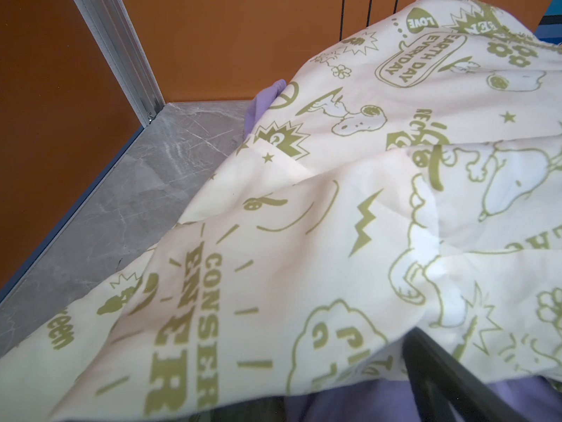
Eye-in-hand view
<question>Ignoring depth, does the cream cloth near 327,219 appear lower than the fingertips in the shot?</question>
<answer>no</answer>
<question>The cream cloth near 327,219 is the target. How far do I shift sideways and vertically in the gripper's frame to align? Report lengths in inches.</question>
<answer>right: 0.5 inches / up: 1.8 inches</answer>
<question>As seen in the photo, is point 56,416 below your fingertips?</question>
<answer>yes</answer>
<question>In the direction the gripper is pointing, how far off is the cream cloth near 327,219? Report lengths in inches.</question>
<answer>0.4 inches</answer>
